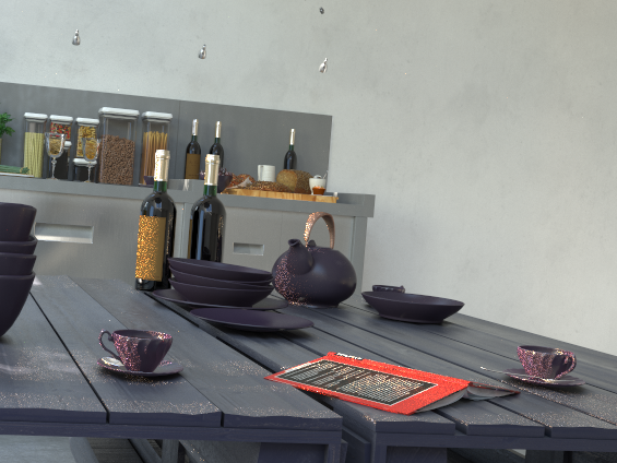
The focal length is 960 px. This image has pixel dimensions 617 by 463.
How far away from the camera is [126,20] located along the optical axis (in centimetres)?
439

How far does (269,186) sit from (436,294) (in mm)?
1281

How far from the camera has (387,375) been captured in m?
1.34

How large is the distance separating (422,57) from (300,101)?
68cm

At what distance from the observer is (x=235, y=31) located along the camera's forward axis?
15.0 feet

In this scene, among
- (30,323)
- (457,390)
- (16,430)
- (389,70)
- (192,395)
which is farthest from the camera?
(389,70)

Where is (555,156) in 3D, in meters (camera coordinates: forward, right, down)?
(5.23, 1.25, -0.38)

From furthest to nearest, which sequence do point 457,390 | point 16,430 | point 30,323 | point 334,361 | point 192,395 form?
point 30,323 → point 334,361 → point 457,390 → point 192,395 → point 16,430

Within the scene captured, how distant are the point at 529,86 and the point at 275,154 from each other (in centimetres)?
141

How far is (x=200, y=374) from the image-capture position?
130cm

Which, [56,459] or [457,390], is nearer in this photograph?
[457,390]

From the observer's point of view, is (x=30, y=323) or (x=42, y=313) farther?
(x=42, y=313)

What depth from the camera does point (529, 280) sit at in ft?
17.1

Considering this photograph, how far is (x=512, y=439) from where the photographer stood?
3.95 feet

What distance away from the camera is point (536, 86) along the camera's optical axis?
5.17m

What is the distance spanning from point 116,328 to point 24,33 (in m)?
2.96

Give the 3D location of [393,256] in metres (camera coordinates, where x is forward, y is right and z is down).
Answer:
(4.94, 0.41, 0.12)

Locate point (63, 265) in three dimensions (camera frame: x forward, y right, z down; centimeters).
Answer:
(381, -100, 14)

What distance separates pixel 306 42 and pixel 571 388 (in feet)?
11.2

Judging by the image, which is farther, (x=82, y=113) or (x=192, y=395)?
(x=82, y=113)

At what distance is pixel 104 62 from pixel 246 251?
1.13 metres

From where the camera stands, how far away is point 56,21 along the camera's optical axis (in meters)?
4.27

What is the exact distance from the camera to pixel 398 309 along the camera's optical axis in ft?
7.08
